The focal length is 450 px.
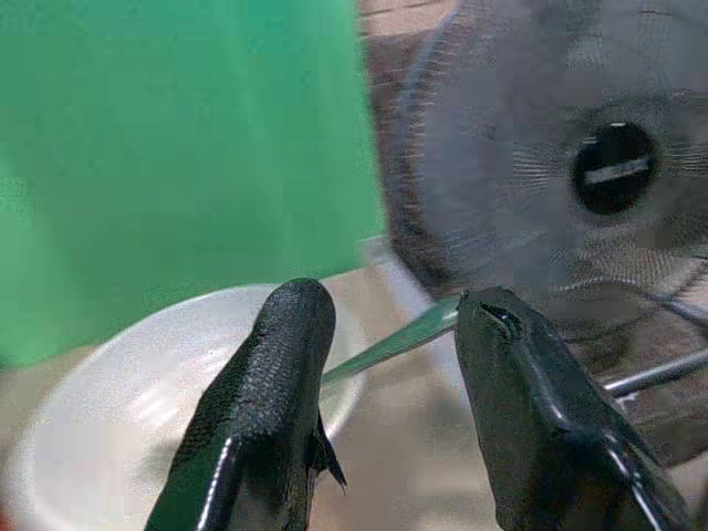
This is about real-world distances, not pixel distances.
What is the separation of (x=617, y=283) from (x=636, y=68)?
0.859 ft

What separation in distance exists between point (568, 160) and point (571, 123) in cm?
3.9

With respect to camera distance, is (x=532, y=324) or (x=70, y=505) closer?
(x=532, y=324)

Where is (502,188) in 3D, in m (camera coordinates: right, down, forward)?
(0.157, -0.088, 0.497)

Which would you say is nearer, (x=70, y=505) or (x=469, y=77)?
(x=70, y=505)

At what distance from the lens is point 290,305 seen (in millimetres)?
83

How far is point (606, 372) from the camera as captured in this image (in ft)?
2.06

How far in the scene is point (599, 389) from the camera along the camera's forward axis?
6.4 cm

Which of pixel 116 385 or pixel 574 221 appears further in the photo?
pixel 574 221

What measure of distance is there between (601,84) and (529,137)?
0.290 ft

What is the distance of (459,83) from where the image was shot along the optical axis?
0.47 metres

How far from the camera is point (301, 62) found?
325 millimetres

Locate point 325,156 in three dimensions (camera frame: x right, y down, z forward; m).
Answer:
(-0.027, -0.089, 0.361)

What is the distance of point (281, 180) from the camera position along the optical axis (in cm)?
36.1

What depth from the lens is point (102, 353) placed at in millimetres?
254

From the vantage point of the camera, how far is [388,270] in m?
0.41
